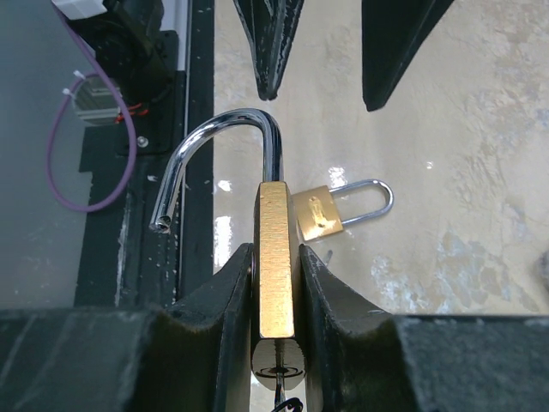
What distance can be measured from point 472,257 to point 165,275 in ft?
1.103

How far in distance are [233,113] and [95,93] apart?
15.58 inches

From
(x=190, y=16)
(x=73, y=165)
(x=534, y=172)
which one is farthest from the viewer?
(x=190, y=16)

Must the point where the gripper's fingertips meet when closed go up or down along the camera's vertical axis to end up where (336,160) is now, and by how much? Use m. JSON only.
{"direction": "up", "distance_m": 0.080}

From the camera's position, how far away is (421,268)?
36.3 centimetres

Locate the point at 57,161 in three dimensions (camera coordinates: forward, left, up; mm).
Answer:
(423, 284, 63)

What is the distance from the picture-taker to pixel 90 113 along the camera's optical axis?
1.452 ft

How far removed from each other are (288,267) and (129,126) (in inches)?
14.92

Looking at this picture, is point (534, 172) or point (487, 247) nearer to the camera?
point (487, 247)

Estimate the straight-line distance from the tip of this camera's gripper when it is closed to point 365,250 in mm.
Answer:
244

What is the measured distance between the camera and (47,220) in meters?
0.396

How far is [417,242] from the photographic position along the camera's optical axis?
1.223 ft

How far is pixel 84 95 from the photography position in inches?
17.78

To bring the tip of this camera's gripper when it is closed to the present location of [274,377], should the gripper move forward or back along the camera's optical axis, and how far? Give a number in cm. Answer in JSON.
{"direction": "back", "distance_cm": 4.4}

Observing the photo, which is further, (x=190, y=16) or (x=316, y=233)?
(x=190, y=16)

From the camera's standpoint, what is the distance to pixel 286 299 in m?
0.088

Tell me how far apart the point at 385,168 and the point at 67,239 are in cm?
38.2

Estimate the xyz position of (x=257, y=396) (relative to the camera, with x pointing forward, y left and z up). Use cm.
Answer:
(6.8, 0.5, -3.7)

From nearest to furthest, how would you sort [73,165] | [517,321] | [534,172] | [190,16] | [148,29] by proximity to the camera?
[517,321]
[148,29]
[534,172]
[73,165]
[190,16]

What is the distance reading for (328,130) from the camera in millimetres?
426

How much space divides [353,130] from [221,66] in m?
0.207

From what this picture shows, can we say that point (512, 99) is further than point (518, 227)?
Yes

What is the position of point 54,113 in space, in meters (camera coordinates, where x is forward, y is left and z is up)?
(0.449, 0.305, 0.131)

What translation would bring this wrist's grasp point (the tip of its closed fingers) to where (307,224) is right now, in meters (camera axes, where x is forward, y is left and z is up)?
(0.221, -0.030, 0.003)

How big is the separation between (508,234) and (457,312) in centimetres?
10.7

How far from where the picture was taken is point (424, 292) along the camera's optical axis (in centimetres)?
35.4

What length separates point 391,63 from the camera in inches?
7.06
